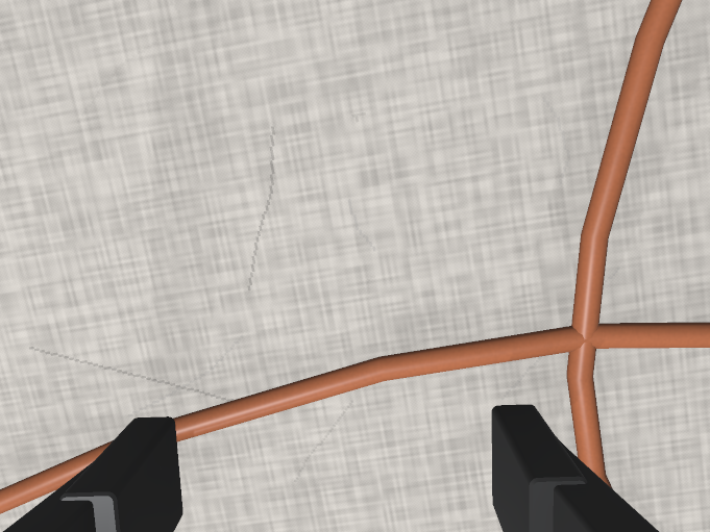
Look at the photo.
What's the camera depth reading for pixel column 461, row 462, in millimetres?
Answer:
Roughly 145 millimetres.
What's the camera depth reading for pixel column 476, row 60, in millimetres?
Answer:
Roughly 128 millimetres.
What's the camera depth reading for pixel column 95, row 244, in millimetres?
Answer:
Roughly 141 millimetres.
What's the camera depth reading for pixel column 271, row 494, in millimetres?
Answer:
Roughly 149 millimetres.
What's the camera depth reading for pixel column 19, row 154, in millimetres?
Answer:
Roughly 138 millimetres.
What's the camera depth reading for pixel column 5, row 182, in millimetres?
Answer:
Roughly 139 millimetres.
How far back from the lens is pixel column 377, row 39, in millimetres?
Answer:
Roughly 129 millimetres.
Pixel column 5, row 182 is how far from pixel column 19, row 154, in millimetres?
Answer:
Roughly 7 millimetres.
